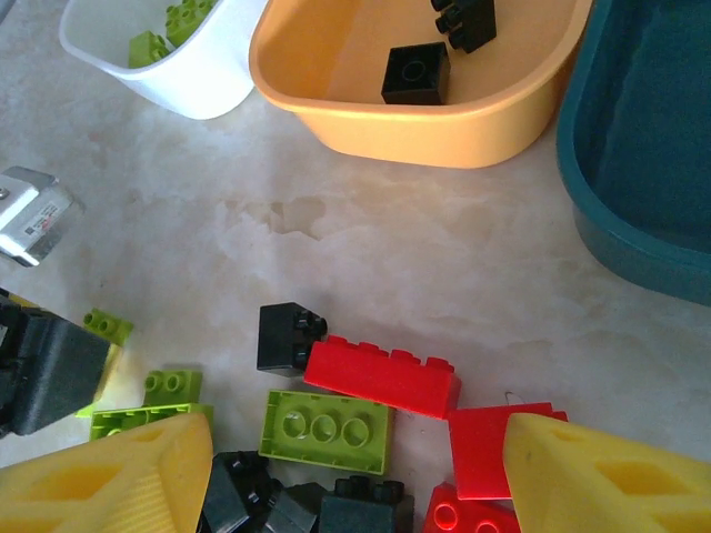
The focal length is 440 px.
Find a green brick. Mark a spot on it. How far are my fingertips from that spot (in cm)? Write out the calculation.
Where the fingertips would meet: pixel (358, 436), depth ≈ 9.3 cm
Green brick: pixel (169, 388), depth ≈ 24.3 cm
Ahead = object depth − fingertip depth = 24.3 − 9.3 = 15.0 cm
Right of the fingertips ≈ -10.5 cm
Down from the fingertips ≈ 3.0 cm
Total distance = √(ahead² + right² + down²) = √(15.0² + (-10.5)² + 3.0²) = 18.6 cm
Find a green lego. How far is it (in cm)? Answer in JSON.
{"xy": [337, 432], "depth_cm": 20.2}
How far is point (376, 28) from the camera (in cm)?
28.9
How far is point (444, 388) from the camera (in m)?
0.17
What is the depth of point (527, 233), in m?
0.21
